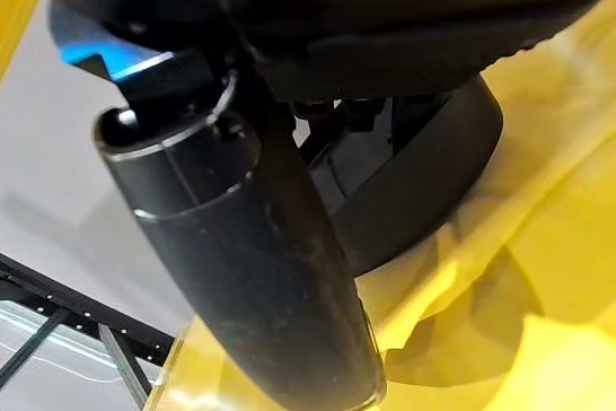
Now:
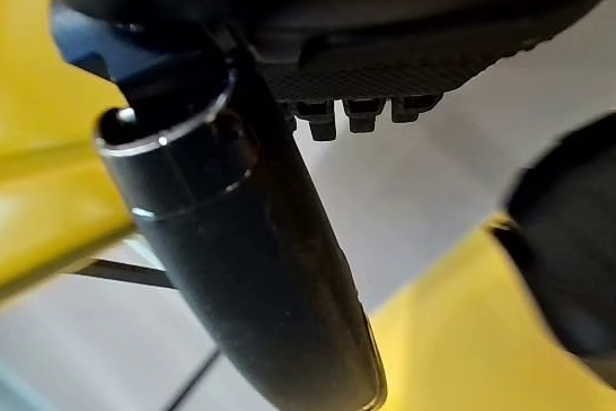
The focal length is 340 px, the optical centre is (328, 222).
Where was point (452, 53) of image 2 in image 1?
on the gripper
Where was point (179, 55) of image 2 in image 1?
on the gripper
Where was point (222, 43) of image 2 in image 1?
on the gripper
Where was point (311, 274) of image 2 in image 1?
on the gripper
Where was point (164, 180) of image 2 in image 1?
on the gripper
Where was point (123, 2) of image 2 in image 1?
on the gripper
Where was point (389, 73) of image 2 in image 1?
on the gripper
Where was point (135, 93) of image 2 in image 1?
on the gripper
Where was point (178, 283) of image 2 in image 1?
on the gripper
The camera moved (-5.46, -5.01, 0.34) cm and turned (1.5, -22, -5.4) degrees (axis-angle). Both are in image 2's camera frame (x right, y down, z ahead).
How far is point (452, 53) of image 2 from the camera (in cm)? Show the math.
Same point in image 1: it moves with the camera, so can't triangulate
Depth by eye ≈ 6.1 cm
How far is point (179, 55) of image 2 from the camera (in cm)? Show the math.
Same point in image 1: it moves with the camera, so can't triangulate
Depth by eye ≈ 5.8 cm
